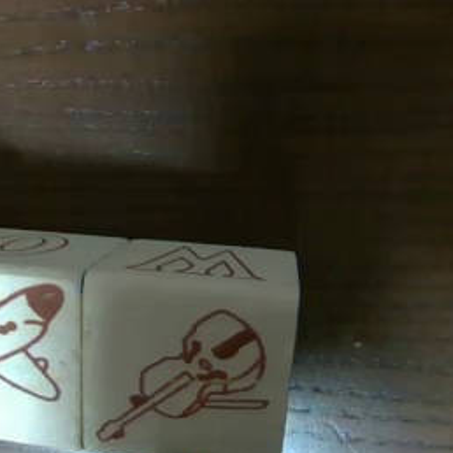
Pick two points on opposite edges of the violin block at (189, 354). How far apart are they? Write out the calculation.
True size ≈ 3.0 cm
Opposite edges: (84, 345), (291, 364)
Size in the image = √((291 − 84)² + (364 − 345)²) = 208 px
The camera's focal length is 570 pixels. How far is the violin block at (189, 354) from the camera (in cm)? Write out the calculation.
Distance = focal length × true size ÷ size in the image = 570 × 3.0 ÷ 208 = 8.2 cm
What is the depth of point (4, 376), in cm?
8.7
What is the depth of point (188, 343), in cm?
8.0
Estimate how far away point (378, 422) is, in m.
0.111
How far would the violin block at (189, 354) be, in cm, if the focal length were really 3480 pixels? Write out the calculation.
Distance = focal length × true size ÷ size in the image = 3480 × 3.0 ÷ 208 = 50.2 cm
